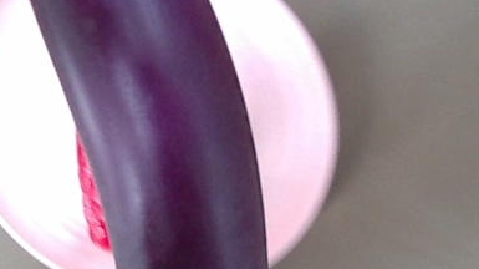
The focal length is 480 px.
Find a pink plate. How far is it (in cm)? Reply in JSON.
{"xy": [15, 130], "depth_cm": 26.7}
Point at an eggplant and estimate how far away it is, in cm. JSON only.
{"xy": [132, 34], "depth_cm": 8.4}
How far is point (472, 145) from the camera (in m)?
0.272
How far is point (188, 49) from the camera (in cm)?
8.9
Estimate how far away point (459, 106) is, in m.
0.264
